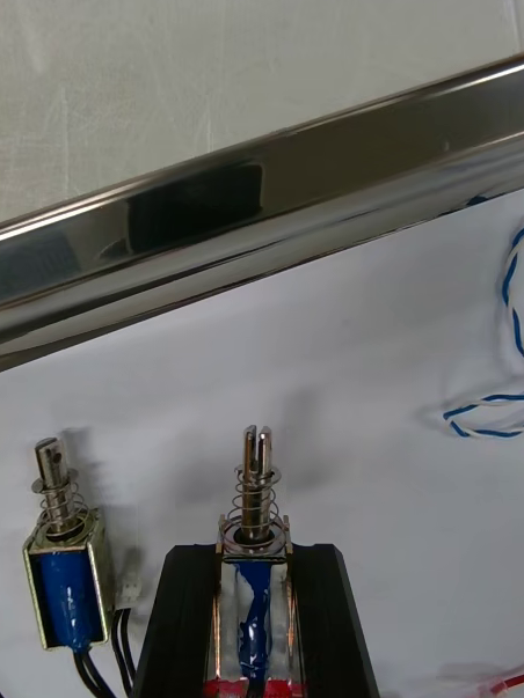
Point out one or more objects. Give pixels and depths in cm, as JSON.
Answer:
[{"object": "metal tray", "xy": [269, 199], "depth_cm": 7.1}]

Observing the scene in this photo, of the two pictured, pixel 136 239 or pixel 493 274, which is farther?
pixel 493 274

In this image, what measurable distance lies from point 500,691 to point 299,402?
12.8 centimetres

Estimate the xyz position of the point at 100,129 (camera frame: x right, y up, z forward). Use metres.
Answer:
(-0.033, 0.046, 0.093)

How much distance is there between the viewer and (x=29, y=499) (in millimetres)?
110

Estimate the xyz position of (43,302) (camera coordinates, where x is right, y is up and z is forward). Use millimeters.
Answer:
(-36, 8, 73)

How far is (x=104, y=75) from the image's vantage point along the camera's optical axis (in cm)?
9.0

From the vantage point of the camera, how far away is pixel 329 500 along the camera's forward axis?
121 mm

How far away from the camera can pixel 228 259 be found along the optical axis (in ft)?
0.289

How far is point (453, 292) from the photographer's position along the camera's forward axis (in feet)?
0.365

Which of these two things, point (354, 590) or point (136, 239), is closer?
point (136, 239)

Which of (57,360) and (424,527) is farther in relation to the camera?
(424,527)

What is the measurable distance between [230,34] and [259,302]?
0.183 ft

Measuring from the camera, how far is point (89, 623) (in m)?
0.105

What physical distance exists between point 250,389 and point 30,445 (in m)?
0.053

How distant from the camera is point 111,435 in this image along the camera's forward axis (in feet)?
0.355

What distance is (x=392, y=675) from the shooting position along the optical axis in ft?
0.465

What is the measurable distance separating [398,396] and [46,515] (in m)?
0.089
